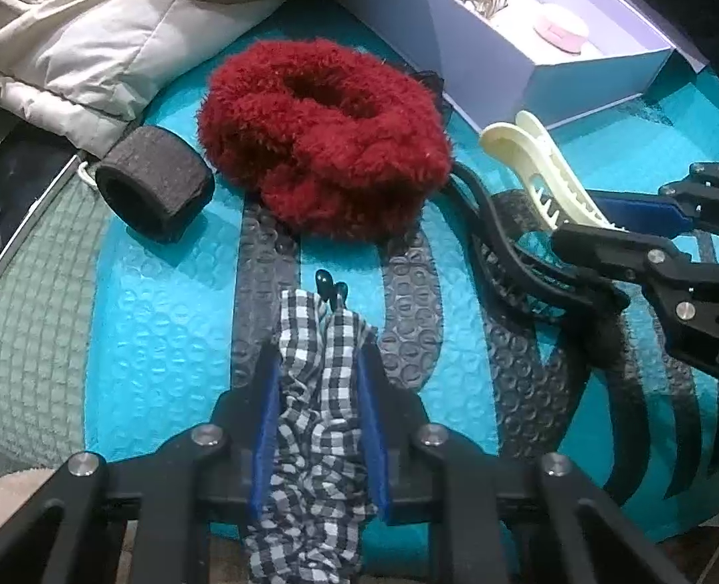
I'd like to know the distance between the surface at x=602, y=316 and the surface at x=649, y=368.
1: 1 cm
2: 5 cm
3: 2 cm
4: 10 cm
2
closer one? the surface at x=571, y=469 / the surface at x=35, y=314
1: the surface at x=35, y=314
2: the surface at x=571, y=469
2
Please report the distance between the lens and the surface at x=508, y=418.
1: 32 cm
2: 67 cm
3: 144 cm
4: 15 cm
4
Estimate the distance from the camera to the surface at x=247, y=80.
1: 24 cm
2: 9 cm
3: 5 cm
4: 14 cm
4
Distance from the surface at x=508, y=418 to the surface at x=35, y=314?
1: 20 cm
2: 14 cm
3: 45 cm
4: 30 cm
1
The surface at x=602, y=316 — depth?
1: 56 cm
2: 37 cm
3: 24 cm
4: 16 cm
4
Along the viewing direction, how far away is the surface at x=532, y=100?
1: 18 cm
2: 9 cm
1
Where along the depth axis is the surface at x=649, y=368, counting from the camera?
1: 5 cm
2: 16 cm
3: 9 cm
2
